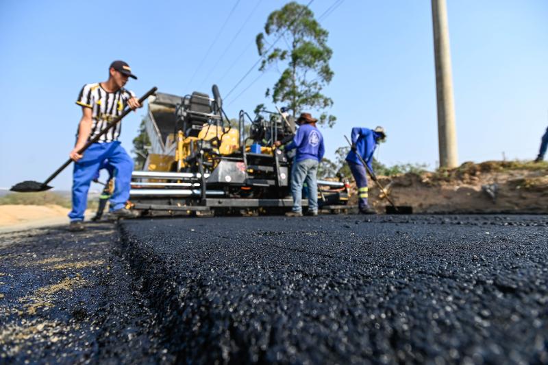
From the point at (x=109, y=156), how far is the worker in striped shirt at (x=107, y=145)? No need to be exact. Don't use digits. twelve centimetres
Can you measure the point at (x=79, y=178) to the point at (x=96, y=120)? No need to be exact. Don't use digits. sixty-one centimetres
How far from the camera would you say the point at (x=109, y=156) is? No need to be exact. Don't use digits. three hundred sixty-one centimetres
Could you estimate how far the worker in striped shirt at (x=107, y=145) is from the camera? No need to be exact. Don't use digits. three hundred fifty-five centimetres
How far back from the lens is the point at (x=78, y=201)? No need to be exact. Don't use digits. three hundred thirty-nine centimetres
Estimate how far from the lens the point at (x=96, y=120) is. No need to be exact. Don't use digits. three hundred fifty-five centimetres
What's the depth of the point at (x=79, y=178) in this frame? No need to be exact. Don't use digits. three hundred thirty-nine centimetres
